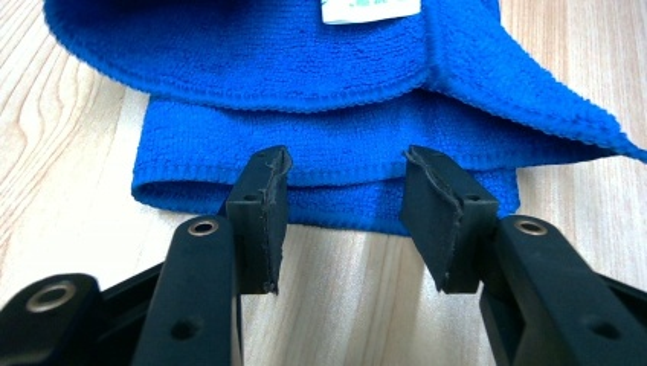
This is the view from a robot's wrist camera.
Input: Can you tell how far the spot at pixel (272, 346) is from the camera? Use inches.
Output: 3.7 inches.
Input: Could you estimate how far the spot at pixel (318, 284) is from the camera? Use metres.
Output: 0.100 metres.
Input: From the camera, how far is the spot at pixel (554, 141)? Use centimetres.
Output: 9.4 centimetres.
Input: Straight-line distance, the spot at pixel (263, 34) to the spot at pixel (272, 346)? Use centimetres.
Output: 9.6 centimetres.
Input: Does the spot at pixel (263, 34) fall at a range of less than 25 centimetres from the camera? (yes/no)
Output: Yes.
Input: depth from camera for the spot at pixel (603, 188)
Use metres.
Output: 0.112 metres.
